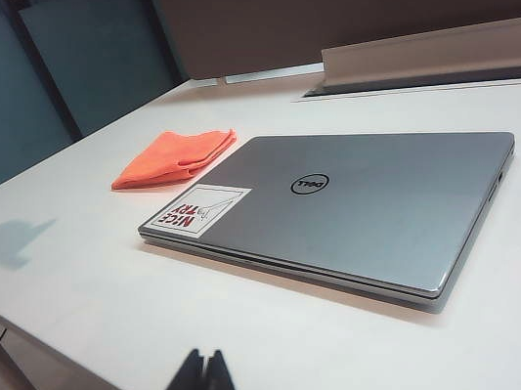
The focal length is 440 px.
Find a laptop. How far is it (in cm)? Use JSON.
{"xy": [372, 214], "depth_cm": 38.0}
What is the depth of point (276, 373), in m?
0.289
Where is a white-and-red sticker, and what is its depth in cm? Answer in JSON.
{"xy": [196, 211], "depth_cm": 48.3}
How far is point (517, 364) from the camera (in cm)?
24.6
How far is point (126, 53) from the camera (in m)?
3.114
